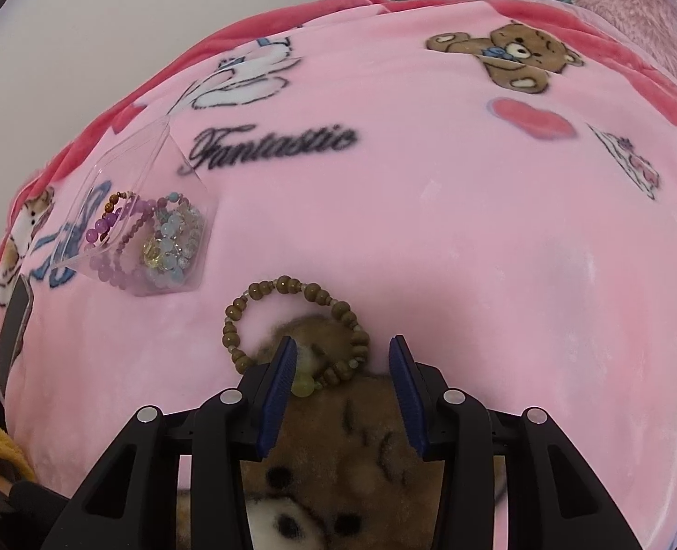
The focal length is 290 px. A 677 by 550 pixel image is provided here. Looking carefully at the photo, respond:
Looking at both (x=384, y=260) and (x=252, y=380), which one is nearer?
(x=252, y=380)

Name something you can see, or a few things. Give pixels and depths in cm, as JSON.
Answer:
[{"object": "pink blanket", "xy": [437, 211], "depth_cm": 14.8}]

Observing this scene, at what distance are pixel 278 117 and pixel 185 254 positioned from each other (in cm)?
14.2

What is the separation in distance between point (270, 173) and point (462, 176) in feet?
0.425

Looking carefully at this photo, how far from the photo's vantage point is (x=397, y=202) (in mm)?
157

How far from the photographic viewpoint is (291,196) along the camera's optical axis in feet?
0.584

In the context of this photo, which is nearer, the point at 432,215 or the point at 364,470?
the point at 364,470

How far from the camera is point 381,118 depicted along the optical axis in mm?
197

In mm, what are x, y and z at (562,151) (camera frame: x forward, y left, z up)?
(150, -166, 91)

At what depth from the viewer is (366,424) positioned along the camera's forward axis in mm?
110

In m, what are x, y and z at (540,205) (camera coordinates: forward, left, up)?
(0.136, -0.119, 0.041)

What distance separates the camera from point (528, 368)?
0.342 feet

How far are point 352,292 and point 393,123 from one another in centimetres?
13.6

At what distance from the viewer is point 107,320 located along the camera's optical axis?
16.1 centimetres

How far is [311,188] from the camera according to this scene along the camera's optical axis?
177mm

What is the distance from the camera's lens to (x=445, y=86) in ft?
0.694

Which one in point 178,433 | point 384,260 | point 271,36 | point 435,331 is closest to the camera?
point 178,433

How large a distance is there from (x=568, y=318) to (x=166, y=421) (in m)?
0.171
